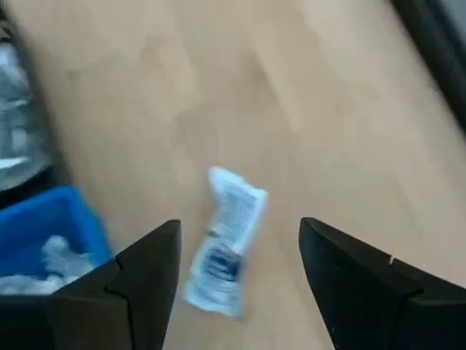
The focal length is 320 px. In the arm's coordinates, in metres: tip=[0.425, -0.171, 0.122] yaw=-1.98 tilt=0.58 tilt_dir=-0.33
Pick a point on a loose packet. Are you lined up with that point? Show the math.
Loose packet: at (225, 242)
Going straight down, the gripper lands at: (231, 237)
Offset right in the picture ≈ -0.003 m
Offset up in the picture ≈ -0.003 m
Picture right, in the arm's axes = (cos(yaw), sin(yaw)) = (cos(-1.98), sin(-1.98)) = (-0.398, -0.917)
Picture up, in the arm's axes = (-sin(yaw), cos(yaw)) = (0.917, -0.398)
Move = offset right × picture right + offset up × picture up = -0.003 × (-0.398, -0.917) + (-0.003) × (0.917, -0.398) = (-0.002, 0.004) m
New position = tip + move = (0.425, -0.171) + (-0.002, 0.004) = (0.423, -0.167) m
Length of the move = √((-0.002)² + 0.004²) = 0.004 m
Lined up (within 0.02 m)? 0.004 < 0.02, so yes
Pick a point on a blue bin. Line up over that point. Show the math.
Blue bin: at (4, 247)
Going straight down, the gripper lands at: (231, 237)
Offset right in the picture ≈ -0.150 m
Offset up in the picture ≈ -0.008 m
Picture right, in the arm's axes = (cos(yaw), sin(yaw)) = (cos(-1.98), sin(-1.98)) = (-0.398, -0.917)
Picture up, in the arm's axes = (-sin(yaw), cos(yaw)) = (0.917, -0.398)
Move = offset right × picture right + offset up × picture up = -0.150 × (-0.398, -0.917) + (-0.008) × (0.917, -0.398) = (0.052, 0.141) m
New position = tip + move = (0.425, -0.171) + (0.052, 0.141) = (0.477, -0.030) m
Length of the move = √(0.052² + 0.141²) = 0.150 m
Lined up before moving (within 0.02 m)? 0.150 ≥ 0.02, so no
